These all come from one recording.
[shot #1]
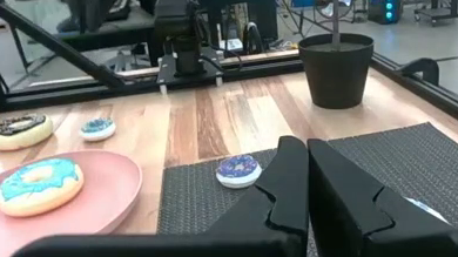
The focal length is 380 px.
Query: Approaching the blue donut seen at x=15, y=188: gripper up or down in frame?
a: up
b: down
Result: b
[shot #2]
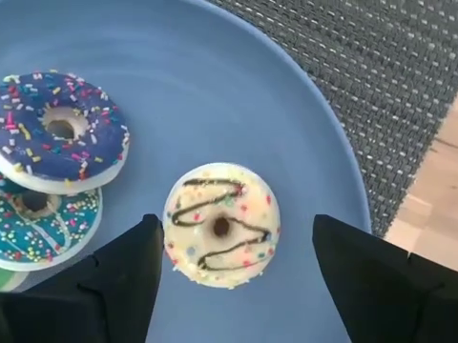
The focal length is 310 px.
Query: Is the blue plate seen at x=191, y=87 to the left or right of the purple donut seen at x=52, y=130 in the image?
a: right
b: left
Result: a
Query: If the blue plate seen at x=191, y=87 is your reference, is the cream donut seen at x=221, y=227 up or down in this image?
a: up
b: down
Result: b
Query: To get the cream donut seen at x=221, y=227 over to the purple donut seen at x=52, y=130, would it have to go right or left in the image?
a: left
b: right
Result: a
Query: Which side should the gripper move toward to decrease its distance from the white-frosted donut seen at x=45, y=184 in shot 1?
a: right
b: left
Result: b
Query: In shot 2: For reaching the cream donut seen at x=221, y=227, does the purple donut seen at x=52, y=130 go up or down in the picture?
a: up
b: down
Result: b
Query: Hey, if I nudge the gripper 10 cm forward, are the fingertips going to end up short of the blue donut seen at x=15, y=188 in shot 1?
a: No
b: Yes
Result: b
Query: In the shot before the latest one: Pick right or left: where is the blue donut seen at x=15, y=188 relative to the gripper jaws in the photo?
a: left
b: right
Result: a
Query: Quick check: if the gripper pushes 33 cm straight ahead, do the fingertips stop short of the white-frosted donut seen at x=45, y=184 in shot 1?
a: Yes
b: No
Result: b
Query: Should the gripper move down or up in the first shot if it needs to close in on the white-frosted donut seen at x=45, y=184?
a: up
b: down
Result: b
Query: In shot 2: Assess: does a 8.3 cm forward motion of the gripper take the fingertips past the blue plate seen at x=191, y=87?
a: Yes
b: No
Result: a
